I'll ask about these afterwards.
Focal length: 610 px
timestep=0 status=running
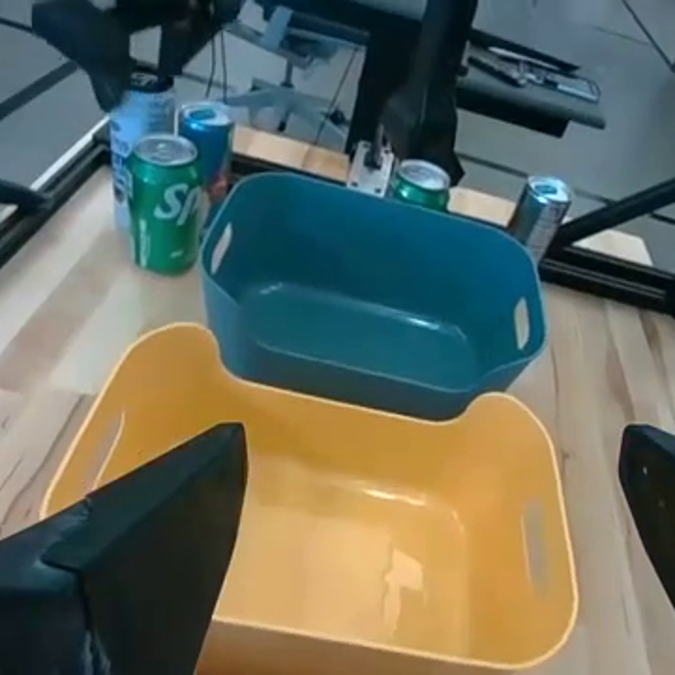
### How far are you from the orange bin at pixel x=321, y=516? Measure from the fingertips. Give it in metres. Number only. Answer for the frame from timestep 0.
0.356

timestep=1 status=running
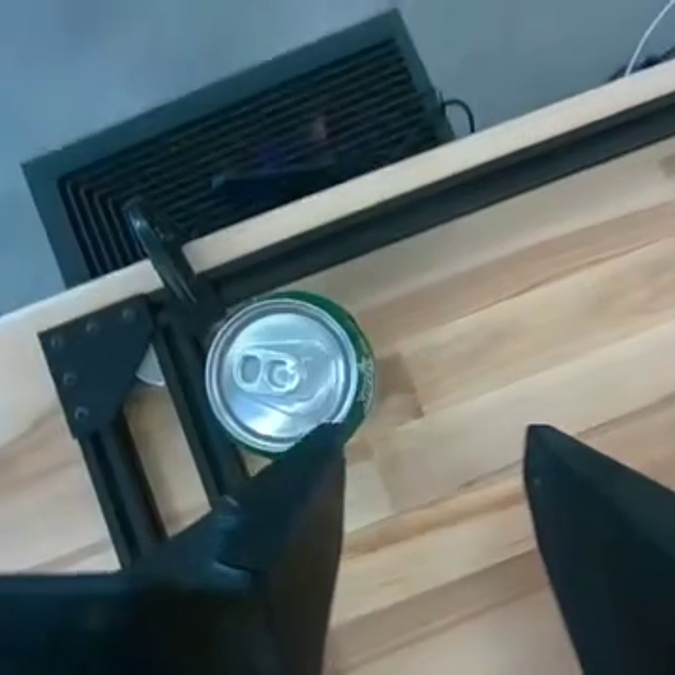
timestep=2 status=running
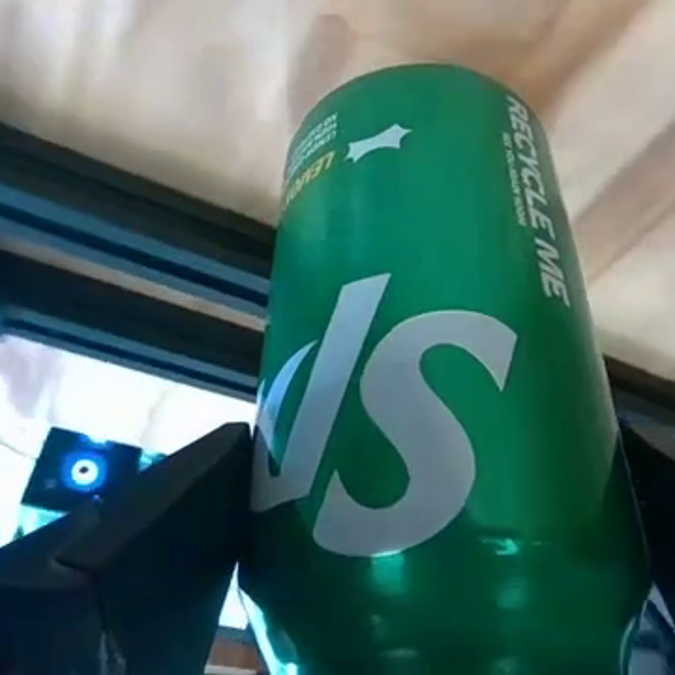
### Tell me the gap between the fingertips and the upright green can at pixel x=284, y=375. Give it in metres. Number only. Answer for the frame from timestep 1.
0.114

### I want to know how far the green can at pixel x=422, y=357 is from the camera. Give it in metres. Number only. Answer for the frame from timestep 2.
0.087

